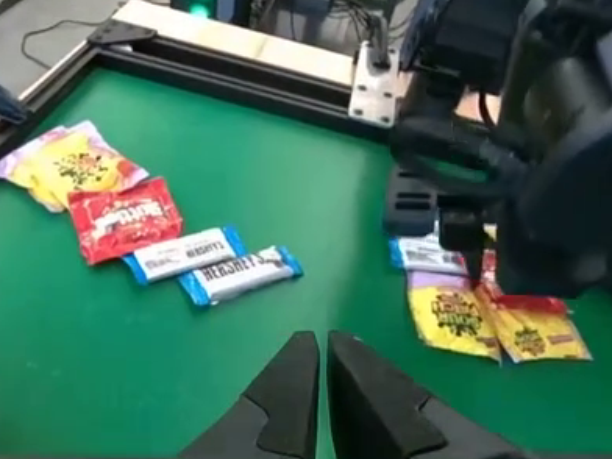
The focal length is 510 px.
The physical length of the red packet at (125,219) comes to roughly 3.1 inches.
From the lens, the yellow packet at (451,319) is about 15.4 inches away.
A string stretched from the yellow packet at (451,319) to the red packet at (125,219) would measure 10.5 inches.
